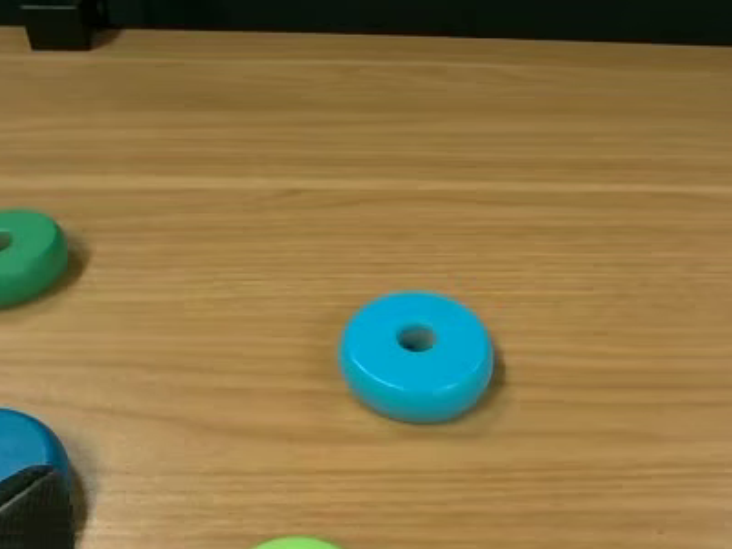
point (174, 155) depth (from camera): 435 mm
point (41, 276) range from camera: 331 mm
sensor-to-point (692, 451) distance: 272 mm
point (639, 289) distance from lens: 346 mm
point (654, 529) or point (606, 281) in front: Point (654, 529)
